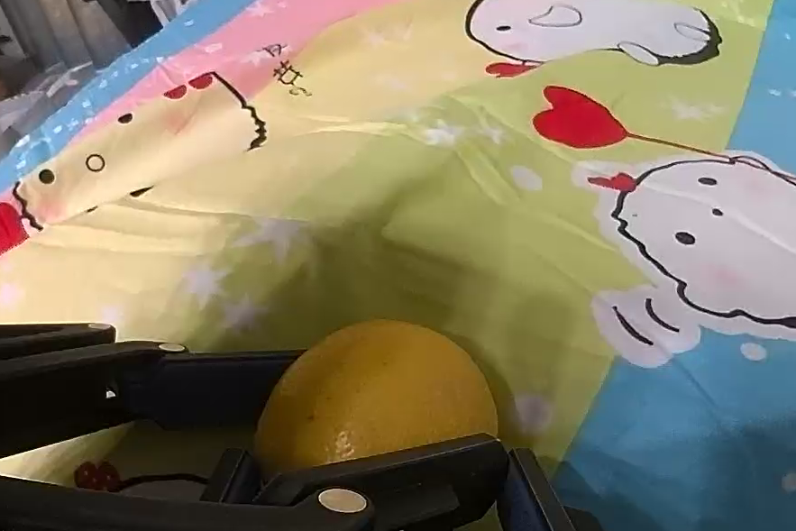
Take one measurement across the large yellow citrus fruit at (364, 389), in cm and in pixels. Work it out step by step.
True size ~ 4.9 cm
Opposite edges: (265, 408), (479, 369)
Size in pixels = sqrt((479 - 265)**2 + (408 - 369)**2) = 218 px
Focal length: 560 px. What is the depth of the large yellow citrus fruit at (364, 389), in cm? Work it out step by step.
Distance = focal length * true size / size in pixels = 560 * 4.9 / 218 = 12.6 cm
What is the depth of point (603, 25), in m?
0.29
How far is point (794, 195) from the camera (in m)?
0.17
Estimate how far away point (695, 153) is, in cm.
19.4
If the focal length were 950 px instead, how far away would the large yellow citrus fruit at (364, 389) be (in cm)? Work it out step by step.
Distance = focal length * true size / size in pixels = 950 * 4.9 / 218 = 21.4 cm
